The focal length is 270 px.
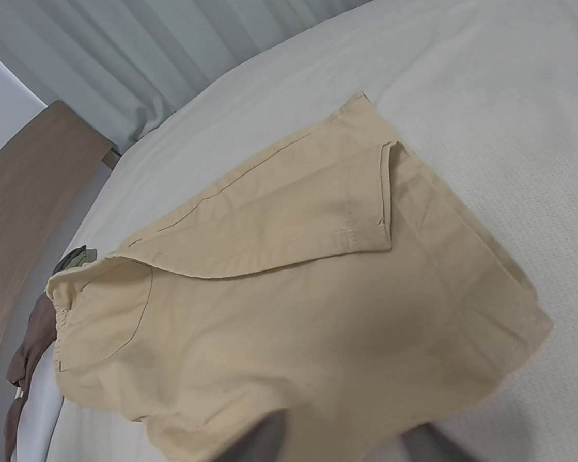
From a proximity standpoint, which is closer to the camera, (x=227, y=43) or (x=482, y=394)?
(x=482, y=394)

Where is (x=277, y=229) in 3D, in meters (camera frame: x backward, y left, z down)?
(-0.185, 0.008, -0.001)

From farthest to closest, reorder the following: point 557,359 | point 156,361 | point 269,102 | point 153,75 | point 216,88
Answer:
point 153,75
point 216,88
point 269,102
point 156,361
point 557,359

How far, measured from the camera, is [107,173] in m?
1.265

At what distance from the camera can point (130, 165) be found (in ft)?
3.093

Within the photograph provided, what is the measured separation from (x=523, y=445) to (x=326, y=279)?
12.7cm

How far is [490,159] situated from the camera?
131 mm

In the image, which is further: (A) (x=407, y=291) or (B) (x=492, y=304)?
(A) (x=407, y=291)

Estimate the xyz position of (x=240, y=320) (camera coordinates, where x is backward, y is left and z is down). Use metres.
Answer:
(-0.172, 0.033, 0.058)

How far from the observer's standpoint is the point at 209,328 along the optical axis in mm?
185

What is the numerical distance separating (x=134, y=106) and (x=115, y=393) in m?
1.351

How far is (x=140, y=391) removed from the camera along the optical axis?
0.560 ft

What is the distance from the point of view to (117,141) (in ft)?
4.065

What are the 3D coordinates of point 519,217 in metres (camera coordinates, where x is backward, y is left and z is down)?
(-0.104, -0.114, -0.011)

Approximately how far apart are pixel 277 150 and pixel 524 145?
0.700ft

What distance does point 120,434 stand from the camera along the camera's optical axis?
7.46 inches

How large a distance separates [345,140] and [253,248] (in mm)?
118

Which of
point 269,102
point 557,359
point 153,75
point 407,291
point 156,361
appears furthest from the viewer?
point 153,75

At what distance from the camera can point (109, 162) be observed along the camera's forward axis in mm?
1269

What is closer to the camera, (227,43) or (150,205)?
(150,205)

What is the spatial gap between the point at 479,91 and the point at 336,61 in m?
0.300

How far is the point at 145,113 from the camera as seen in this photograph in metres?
1.207
